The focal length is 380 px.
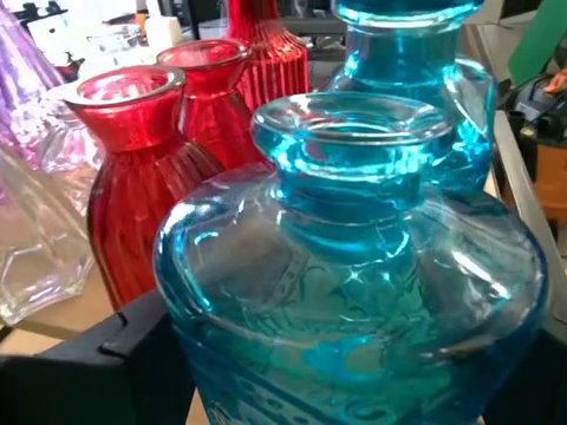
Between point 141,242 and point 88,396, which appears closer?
point 88,396

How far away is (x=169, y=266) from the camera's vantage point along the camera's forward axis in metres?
0.073

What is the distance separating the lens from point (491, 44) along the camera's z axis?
12.225 feet

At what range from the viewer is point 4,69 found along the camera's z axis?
11.01 inches

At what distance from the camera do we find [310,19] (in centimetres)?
282.4

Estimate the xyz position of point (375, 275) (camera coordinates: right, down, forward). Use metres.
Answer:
(0.015, 0.011, 0.064)

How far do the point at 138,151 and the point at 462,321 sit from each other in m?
0.100

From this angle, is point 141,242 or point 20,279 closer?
point 141,242

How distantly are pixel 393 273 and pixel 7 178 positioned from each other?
0.181 meters

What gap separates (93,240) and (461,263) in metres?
0.118

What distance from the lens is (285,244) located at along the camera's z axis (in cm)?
6.9

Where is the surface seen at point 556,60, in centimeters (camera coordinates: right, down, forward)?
(197.6, -109.8, 270.7)

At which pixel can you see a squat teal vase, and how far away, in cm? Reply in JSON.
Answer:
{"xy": [349, 296], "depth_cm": 6.2}

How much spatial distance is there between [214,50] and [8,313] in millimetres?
162

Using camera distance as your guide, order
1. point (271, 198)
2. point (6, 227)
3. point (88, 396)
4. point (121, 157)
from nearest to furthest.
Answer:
point (88, 396), point (271, 198), point (121, 157), point (6, 227)

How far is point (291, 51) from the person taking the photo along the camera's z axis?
0.214 meters

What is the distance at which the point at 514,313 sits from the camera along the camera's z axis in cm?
6.1

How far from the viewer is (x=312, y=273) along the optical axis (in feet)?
0.214
